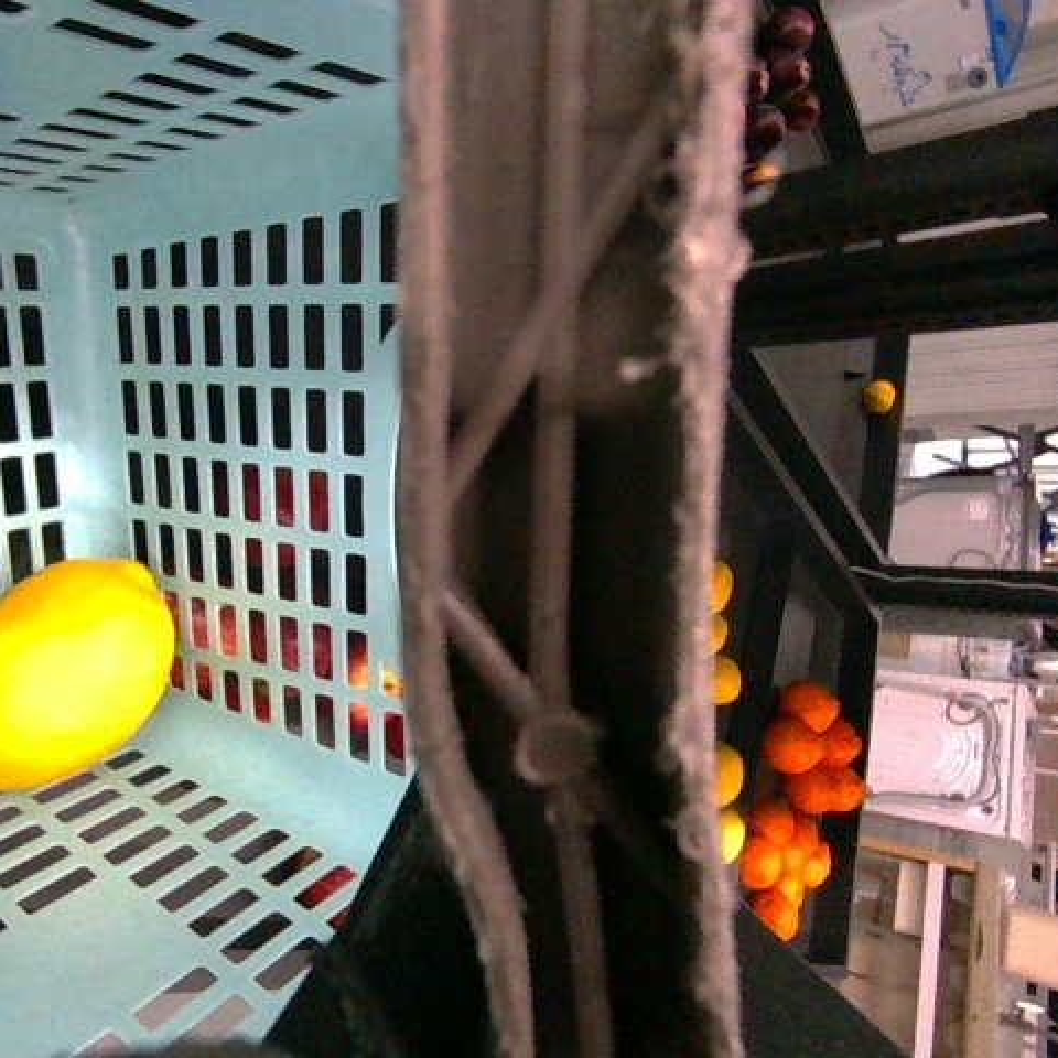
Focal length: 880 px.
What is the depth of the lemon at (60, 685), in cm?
30.7
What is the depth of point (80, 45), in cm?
16.9
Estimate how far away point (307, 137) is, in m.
0.233
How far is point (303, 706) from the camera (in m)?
0.303
